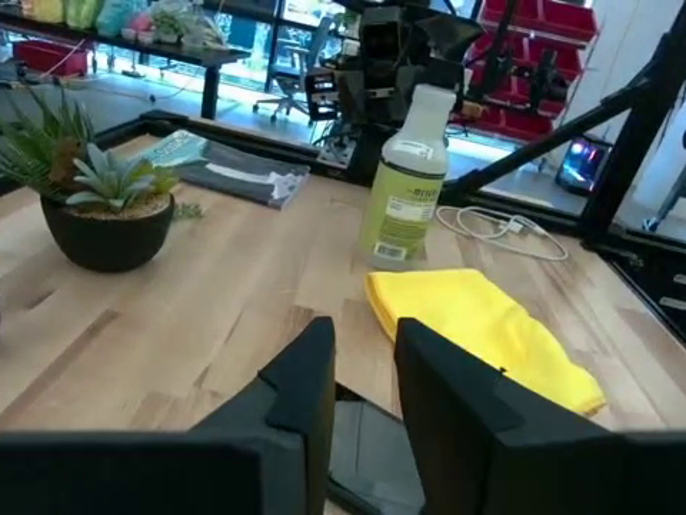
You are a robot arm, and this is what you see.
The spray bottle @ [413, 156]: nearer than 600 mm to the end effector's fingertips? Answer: Yes.
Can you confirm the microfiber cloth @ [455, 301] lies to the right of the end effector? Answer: Yes.
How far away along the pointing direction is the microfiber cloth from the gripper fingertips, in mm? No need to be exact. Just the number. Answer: 321
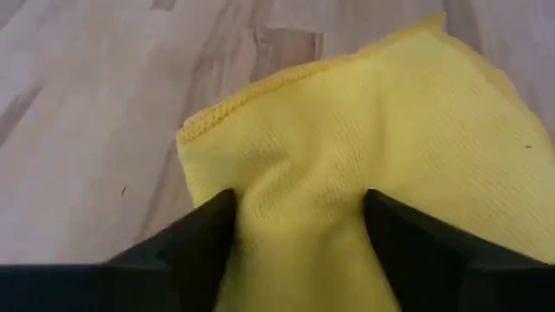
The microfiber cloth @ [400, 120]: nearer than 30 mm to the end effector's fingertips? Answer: No.
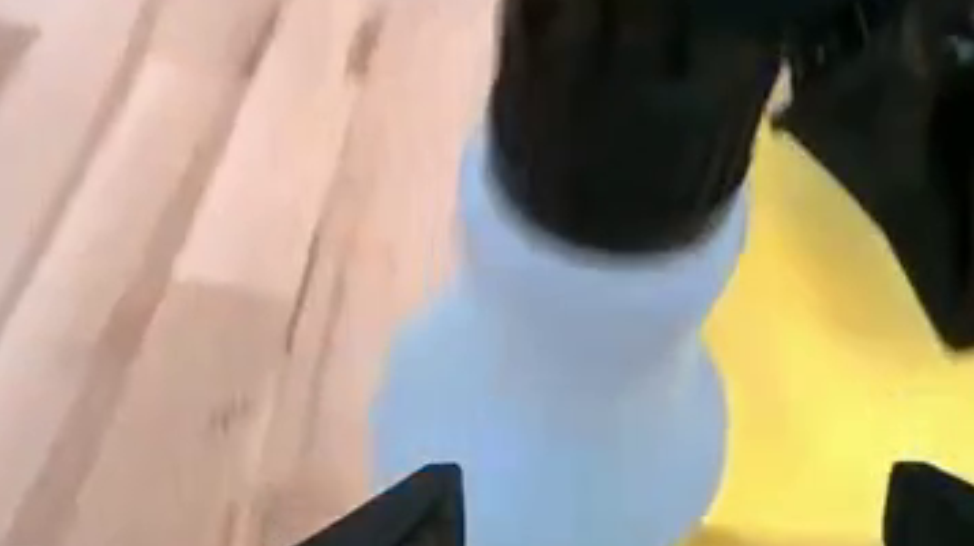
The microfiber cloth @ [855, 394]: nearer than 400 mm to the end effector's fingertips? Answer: Yes.
